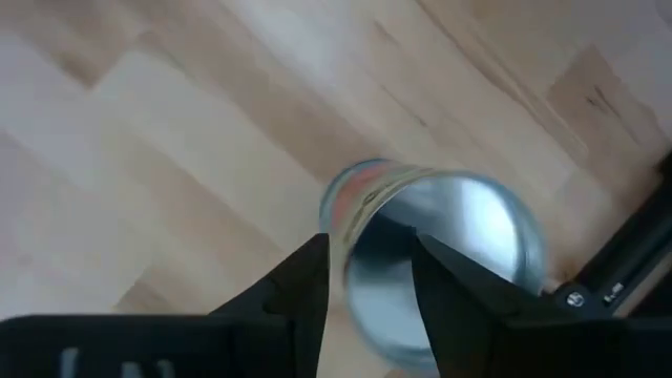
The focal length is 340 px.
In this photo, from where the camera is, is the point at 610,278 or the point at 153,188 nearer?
the point at 153,188

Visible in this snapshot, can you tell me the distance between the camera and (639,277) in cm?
21.1

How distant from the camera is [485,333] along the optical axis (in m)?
0.064

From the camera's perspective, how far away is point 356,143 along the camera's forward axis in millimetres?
195

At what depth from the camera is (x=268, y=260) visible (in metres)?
0.197

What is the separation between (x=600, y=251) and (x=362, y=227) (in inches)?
7.91

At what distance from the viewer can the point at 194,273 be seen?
19.3 cm

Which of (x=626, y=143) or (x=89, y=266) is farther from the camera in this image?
(x=626, y=143)

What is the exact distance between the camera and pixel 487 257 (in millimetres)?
120

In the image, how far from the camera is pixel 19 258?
18.0 centimetres

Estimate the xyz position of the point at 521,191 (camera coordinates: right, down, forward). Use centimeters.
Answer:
(11.3, 0.1, 21.1)

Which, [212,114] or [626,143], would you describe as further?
[626,143]

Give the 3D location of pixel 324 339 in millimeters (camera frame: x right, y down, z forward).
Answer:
(-9, 91, 207)

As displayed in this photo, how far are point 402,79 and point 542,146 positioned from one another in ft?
0.322

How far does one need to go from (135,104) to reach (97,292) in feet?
0.349

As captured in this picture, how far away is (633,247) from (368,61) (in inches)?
8.09

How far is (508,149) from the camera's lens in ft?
0.680
